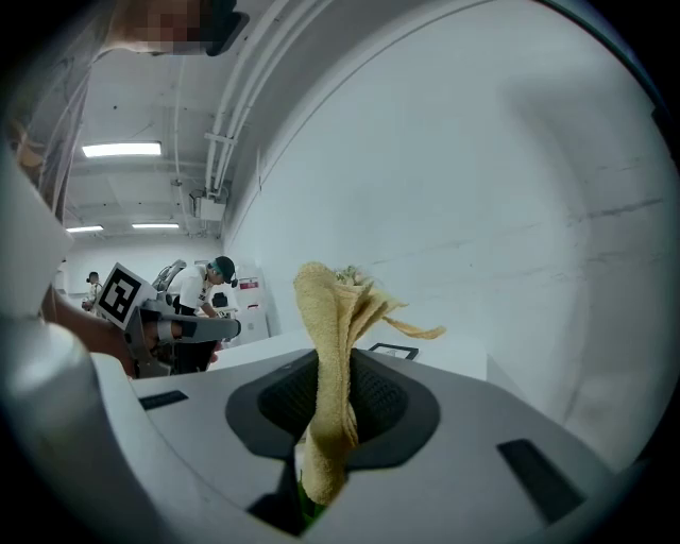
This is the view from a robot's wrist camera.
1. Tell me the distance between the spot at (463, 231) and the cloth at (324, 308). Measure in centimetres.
about 46.0cm
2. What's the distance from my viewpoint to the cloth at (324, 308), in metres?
about 0.098m
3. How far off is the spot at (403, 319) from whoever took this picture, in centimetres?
about 51.1cm
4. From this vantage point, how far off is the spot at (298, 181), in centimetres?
about 101.4cm
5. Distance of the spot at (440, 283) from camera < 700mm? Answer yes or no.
yes
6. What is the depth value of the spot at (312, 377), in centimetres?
about 8.2cm
